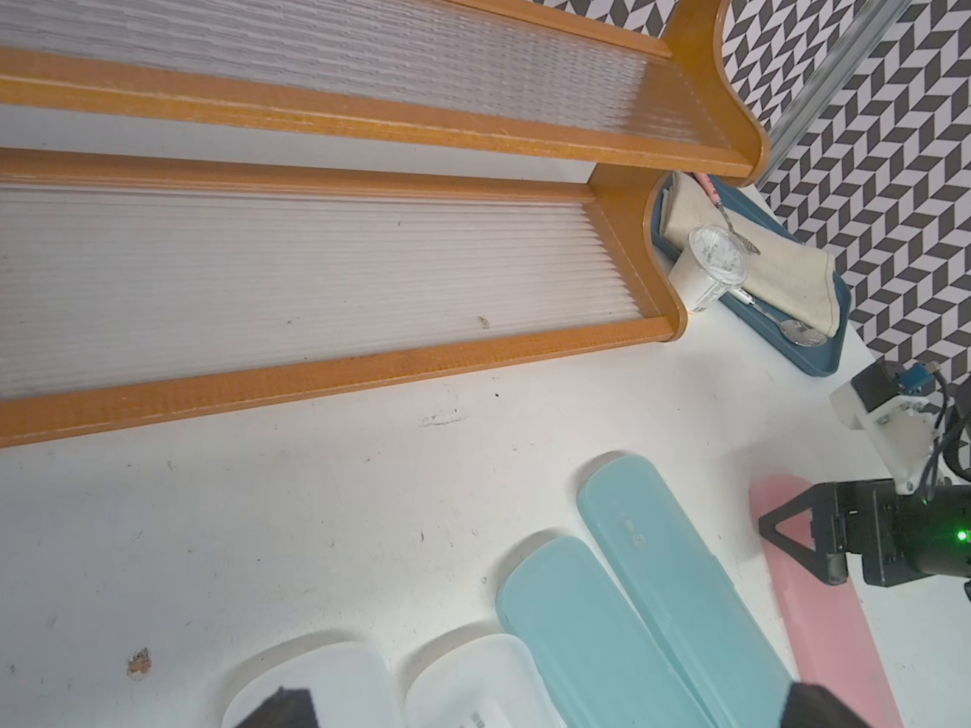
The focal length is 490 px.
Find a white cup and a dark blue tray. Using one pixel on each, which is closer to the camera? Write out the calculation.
White cup: pixel (711, 269), depth ≈ 49.0 cm
Dark blue tray: pixel (818, 361), depth ≈ 58.6 cm
Compare the depths: 49.0 < 58.6
Answer: white cup
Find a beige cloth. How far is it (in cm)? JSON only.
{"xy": [789, 275], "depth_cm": 62.5}
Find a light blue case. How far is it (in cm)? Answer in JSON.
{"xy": [671, 573], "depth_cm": 35.6}
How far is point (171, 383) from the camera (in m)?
0.273
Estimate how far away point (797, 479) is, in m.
0.480
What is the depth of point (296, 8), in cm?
25.4
